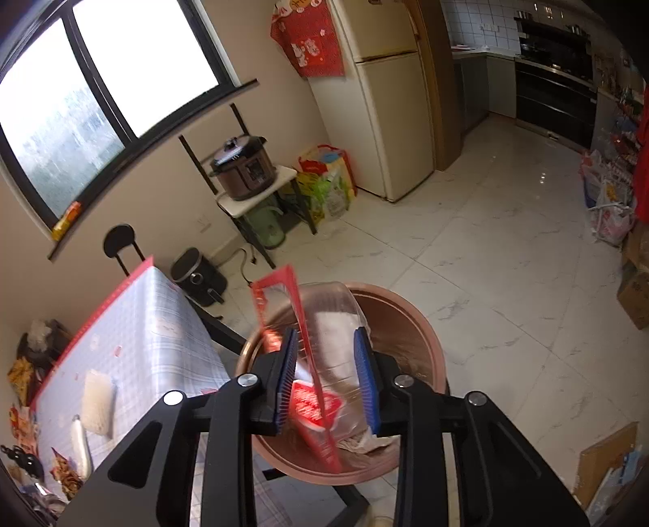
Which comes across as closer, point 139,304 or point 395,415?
point 395,415

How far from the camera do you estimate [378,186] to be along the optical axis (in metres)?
1.426

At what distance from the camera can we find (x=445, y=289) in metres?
1.013

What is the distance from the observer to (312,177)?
1.414 meters

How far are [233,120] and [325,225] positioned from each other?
0.856 metres

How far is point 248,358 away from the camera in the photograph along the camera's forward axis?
0.313 m

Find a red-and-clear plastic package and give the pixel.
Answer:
(321, 389)

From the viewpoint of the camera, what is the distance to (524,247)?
0.982 m

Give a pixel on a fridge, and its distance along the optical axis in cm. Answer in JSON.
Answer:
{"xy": [385, 101], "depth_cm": 99.3}

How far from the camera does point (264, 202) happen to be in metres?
1.342

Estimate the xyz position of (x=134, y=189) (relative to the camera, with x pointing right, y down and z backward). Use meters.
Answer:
(-1.017, -0.432, -1.017)

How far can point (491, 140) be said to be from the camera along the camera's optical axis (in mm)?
1623

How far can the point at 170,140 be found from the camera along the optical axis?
1020mm

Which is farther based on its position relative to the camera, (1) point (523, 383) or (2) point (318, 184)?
(2) point (318, 184)

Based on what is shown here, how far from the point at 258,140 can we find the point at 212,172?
0.858ft

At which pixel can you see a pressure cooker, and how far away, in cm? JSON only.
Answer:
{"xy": [243, 166], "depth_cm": 99.7}

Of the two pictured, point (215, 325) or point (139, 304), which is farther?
point (215, 325)

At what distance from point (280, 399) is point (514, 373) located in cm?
103.5

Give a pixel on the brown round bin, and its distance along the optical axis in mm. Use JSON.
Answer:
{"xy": [421, 345], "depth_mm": 273}

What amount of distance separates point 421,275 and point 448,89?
1225 millimetres

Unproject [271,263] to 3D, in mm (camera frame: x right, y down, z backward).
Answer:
(-292, -34, -1391)
